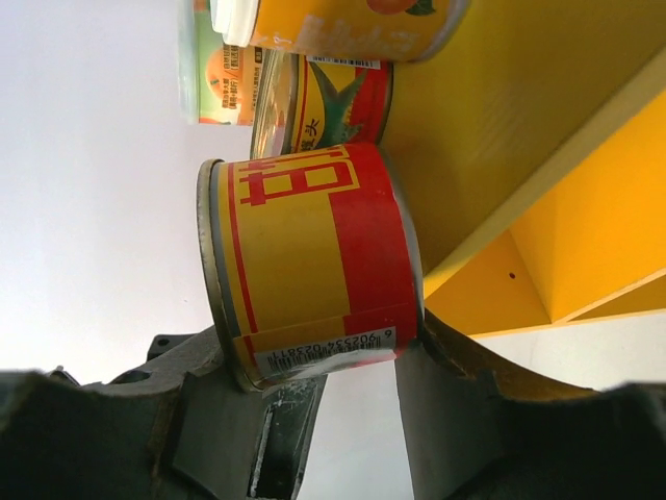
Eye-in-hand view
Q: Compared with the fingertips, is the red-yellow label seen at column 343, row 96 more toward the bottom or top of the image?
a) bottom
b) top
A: b)
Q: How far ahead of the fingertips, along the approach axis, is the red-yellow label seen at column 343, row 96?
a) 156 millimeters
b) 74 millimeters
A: b)
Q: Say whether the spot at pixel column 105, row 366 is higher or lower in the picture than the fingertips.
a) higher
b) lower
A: b)
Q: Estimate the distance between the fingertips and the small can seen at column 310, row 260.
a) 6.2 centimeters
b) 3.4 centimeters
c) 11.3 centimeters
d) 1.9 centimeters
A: a)
